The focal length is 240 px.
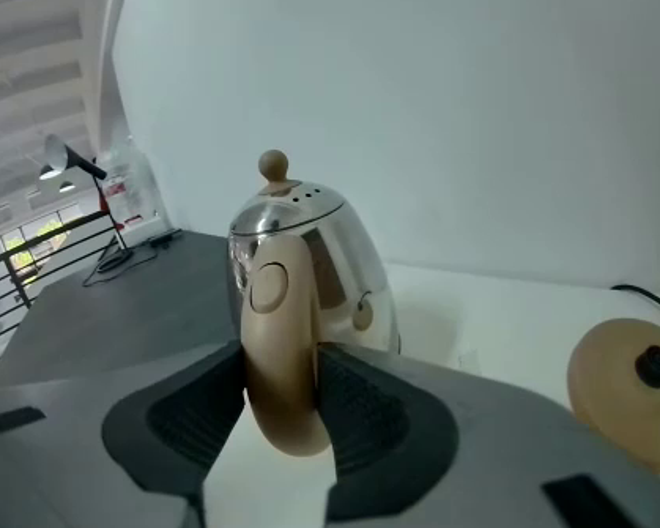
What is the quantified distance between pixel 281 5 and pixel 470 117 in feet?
1.200

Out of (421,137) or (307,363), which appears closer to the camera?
(307,363)

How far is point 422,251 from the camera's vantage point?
371mm

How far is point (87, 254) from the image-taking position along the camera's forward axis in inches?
72.74

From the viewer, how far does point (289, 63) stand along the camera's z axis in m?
0.326

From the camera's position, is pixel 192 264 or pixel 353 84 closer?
pixel 353 84

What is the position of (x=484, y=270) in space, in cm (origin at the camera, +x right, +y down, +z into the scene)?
(21.9, 1.4, 32.5)

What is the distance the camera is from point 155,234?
1.083 m

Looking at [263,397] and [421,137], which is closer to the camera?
[263,397]

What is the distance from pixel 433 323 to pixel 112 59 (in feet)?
7.660

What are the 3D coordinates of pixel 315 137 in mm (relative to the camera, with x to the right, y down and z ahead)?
(-18, -219, 380)

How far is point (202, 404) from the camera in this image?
69 millimetres

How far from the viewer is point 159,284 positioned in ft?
1.713

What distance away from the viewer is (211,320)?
0.368m

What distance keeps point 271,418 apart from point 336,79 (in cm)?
40.8

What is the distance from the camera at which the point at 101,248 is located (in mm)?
1999

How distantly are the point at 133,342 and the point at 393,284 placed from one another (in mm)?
449
